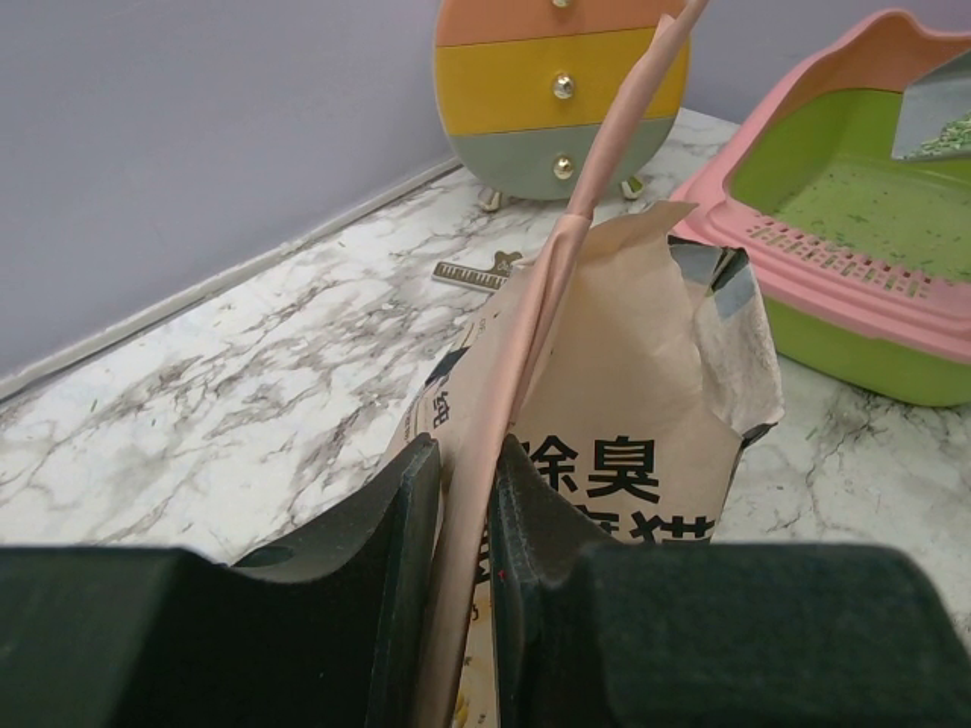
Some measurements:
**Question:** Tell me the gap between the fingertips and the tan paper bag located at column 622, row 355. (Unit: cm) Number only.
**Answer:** 5.4

